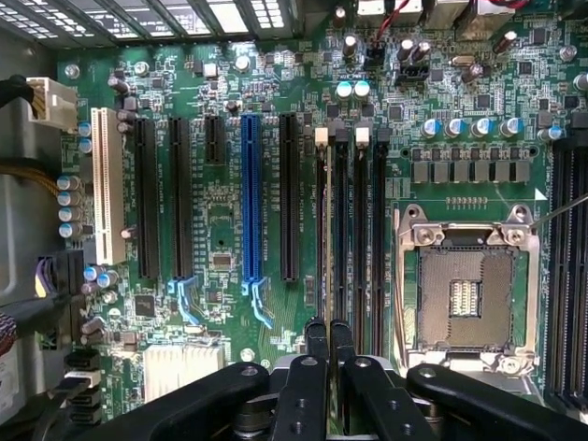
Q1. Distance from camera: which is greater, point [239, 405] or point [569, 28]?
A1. Point [569, 28]

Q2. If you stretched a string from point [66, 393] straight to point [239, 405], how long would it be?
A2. About 6.5 inches

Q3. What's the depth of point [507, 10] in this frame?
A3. About 6.4 inches

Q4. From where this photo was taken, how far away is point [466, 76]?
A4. About 7.4 inches

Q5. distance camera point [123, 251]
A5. About 8.3 inches

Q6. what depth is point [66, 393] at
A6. About 8.0 inches

